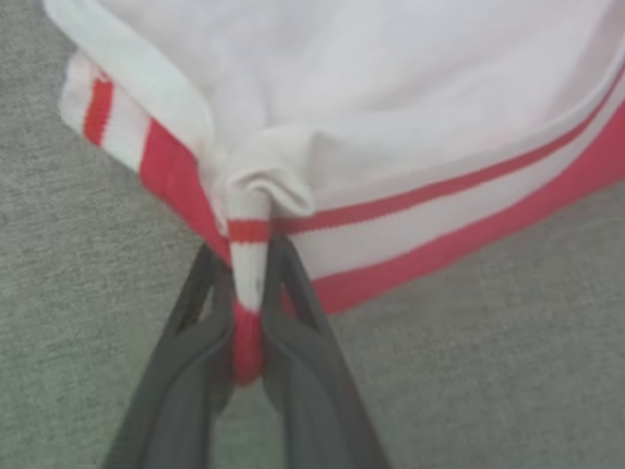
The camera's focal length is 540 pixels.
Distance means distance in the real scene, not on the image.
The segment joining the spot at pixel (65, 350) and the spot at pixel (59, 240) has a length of 25 millimeters.
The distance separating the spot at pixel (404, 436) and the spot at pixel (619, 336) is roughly 57 millimeters.
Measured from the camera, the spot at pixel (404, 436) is 125 millimeters away.
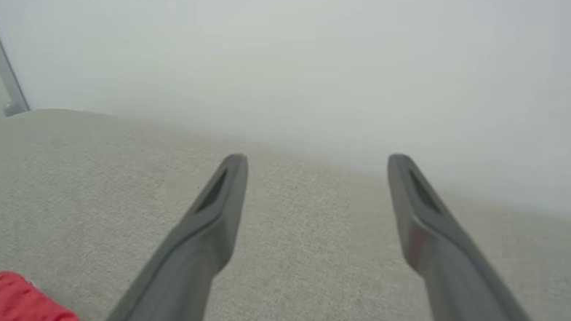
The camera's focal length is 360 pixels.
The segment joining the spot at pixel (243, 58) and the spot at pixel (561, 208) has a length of 557 millimeters.
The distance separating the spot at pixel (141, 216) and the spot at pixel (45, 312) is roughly 131 millimeters.
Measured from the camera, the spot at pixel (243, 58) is 615 millimeters away.
